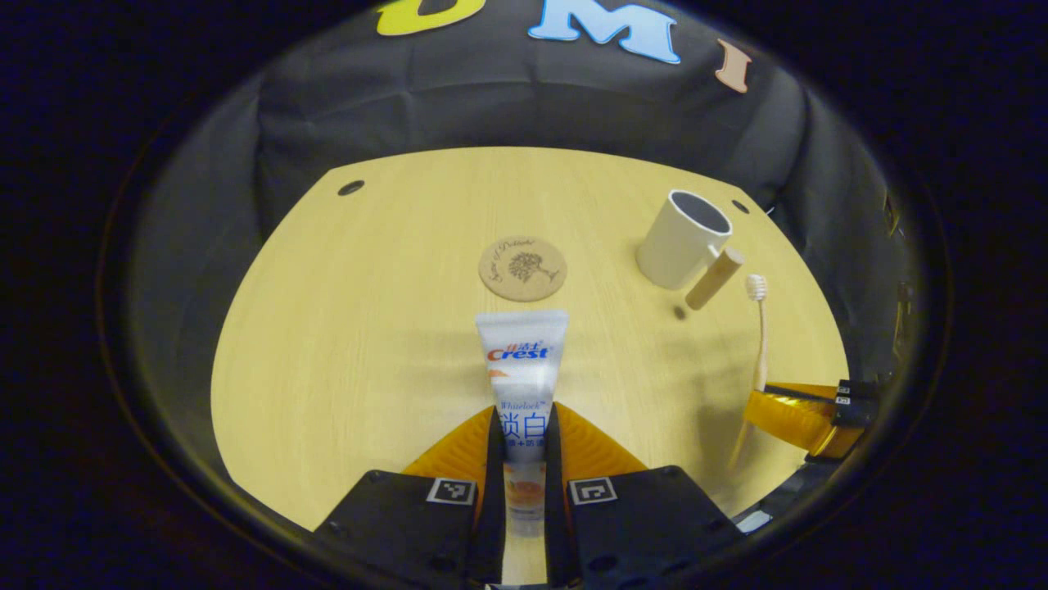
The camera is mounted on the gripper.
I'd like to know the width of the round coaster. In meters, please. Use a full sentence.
The width of the round coaster is 0.096 metres.
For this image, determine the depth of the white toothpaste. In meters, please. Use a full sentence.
Seen from the camera, the white toothpaste lies at a depth of 0.113 metres.
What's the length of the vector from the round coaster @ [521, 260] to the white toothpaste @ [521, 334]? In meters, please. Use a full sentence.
The estimated distance from the white toothpaste @ [521, 334] to the round coaster @ [521, 260] is 0.188 metres.
